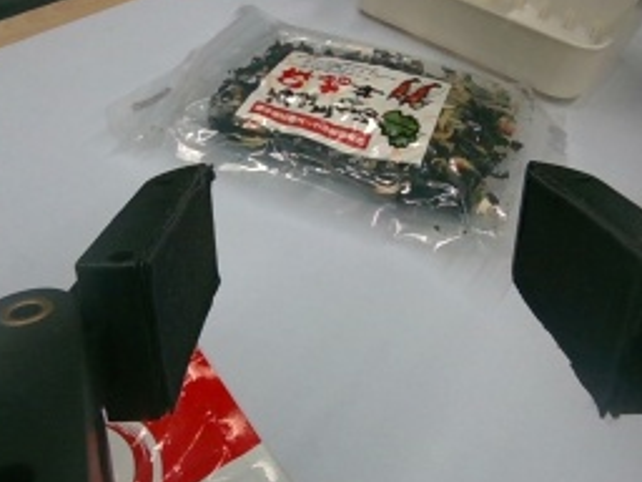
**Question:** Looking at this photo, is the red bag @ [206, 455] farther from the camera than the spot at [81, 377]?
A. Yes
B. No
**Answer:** A

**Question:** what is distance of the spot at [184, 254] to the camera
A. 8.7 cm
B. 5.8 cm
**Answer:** A

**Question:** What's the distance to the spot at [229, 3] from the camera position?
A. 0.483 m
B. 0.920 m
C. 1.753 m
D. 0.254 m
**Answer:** A

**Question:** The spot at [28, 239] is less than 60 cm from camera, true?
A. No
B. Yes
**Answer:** B

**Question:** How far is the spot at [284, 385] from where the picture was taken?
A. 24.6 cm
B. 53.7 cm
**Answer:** A

